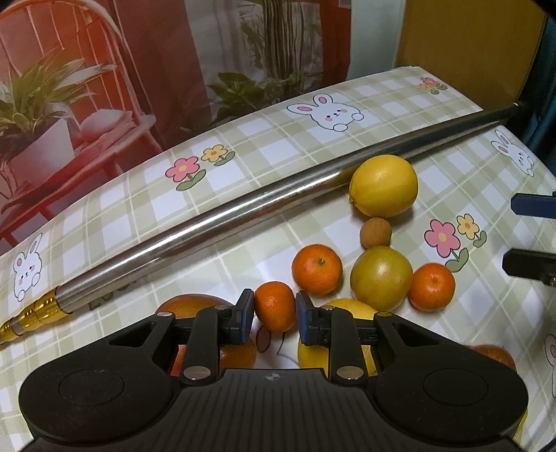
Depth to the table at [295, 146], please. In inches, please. ~11.0 inches
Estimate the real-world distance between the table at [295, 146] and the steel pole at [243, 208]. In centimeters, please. ~11.6 centimeters
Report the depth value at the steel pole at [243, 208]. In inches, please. ~8.2 inches
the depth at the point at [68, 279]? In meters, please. ~0.211 meters
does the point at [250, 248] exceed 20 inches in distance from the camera no
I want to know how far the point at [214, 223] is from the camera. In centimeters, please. ~20.4 centimeters
